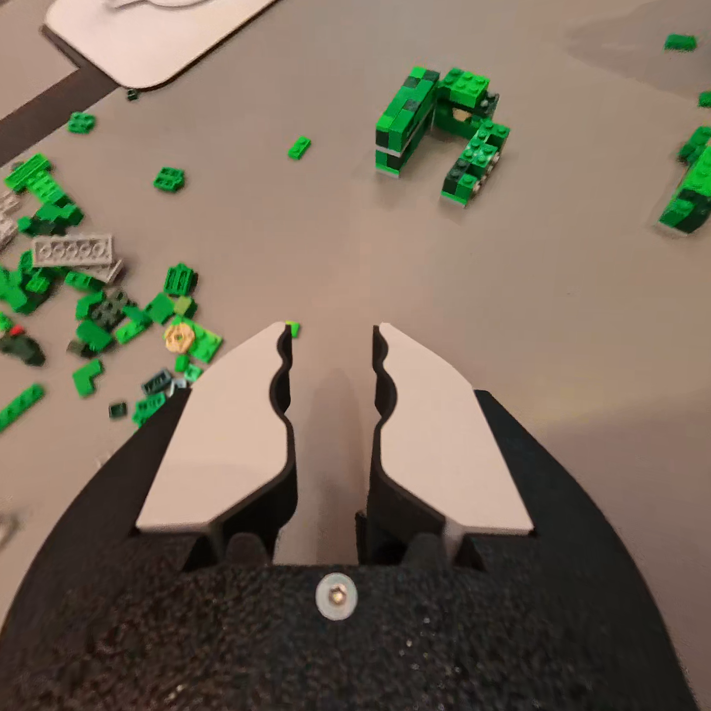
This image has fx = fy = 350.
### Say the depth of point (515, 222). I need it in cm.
21 centimeters.

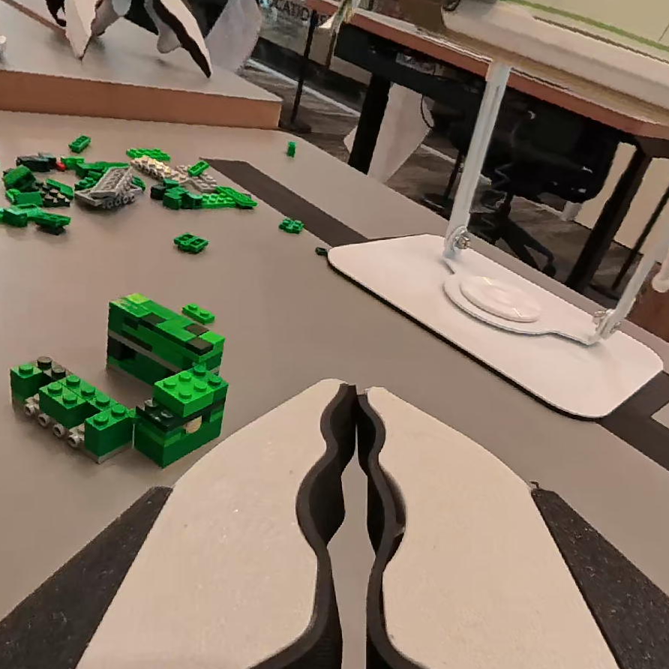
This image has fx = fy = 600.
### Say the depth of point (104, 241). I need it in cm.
38 centimeters.

